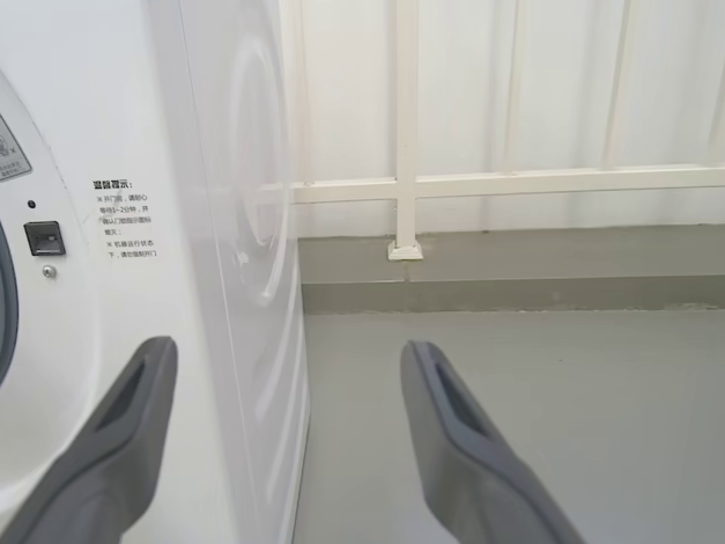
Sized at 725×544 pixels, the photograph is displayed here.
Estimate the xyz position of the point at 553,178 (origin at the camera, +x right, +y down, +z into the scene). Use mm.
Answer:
(345, -170, 1103)

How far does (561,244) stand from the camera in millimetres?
1223

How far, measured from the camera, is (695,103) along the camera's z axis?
1110 millimetres

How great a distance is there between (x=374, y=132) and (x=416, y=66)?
0.144 m

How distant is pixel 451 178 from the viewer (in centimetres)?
109.2

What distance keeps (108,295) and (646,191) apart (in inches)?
46.82

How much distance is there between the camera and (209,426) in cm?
35.5

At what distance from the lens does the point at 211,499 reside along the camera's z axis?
0.382 metres

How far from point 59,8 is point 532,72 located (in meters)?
0.972

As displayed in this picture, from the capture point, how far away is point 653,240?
1223 mm

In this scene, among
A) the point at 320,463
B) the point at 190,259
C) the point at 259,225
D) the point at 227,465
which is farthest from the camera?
the point at 320,463

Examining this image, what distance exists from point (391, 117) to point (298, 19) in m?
0.247

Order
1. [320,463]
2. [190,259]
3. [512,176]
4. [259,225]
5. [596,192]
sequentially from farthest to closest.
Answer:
1. [596,192]
2. [512,176]
3. [320,463]
4. [259,225]
5. [190,259]

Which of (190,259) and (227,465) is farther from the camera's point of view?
(227,465)

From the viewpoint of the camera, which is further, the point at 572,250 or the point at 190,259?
the point at 572,250

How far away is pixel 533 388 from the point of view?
35.53 inches

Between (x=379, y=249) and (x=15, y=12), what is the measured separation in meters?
0.994

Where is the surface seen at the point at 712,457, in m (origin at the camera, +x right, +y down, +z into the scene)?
(0.429, 0.230, 0.767)

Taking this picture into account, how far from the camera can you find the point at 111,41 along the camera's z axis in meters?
0.255

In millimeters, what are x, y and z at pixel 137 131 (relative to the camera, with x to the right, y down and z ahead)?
(-114, -71, 274)

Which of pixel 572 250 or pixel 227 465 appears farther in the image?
pixel 572 250

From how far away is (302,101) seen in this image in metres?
1.058

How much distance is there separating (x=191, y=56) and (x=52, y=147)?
0.093 meters
